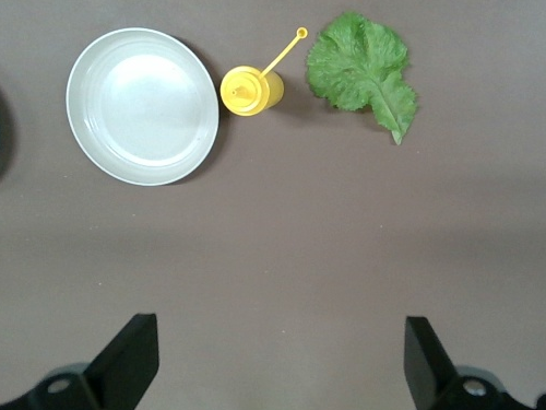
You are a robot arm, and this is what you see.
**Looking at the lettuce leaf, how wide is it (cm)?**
14.4 cm.

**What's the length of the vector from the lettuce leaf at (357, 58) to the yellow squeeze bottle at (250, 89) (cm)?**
17.5 cm.

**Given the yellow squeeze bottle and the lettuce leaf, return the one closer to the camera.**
The yellow squeeze bottle.

